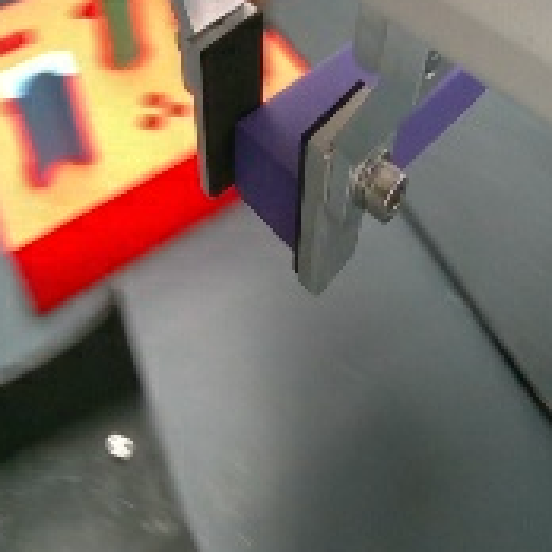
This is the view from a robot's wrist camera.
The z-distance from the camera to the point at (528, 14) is 63 mm.
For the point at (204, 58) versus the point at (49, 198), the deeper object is the point at (49, 198).
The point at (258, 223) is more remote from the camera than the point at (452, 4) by 300 mm.
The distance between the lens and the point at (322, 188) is 128 mm.
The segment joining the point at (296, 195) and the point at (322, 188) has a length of 17 mm.
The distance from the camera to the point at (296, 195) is 144 mm.
